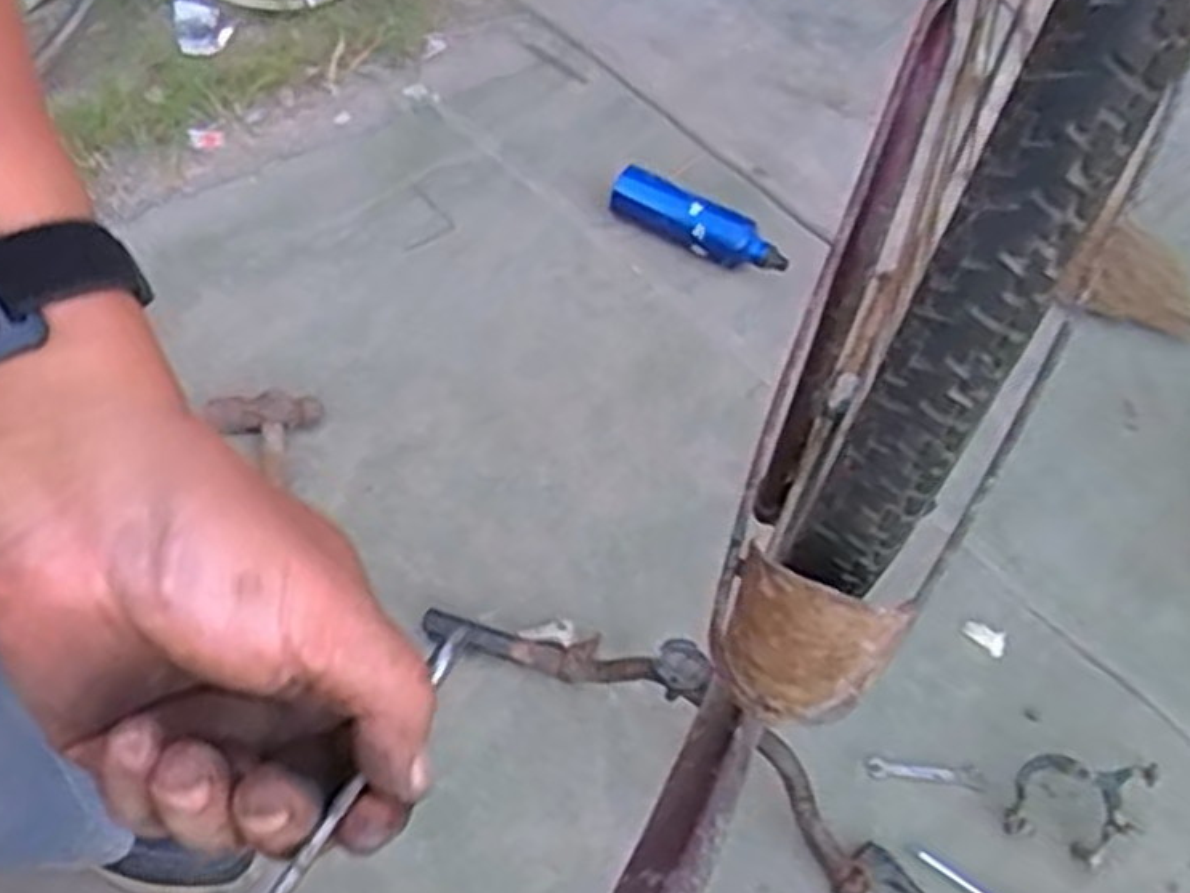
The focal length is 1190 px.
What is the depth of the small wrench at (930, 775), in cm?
110.0
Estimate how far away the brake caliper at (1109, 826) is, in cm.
106.1
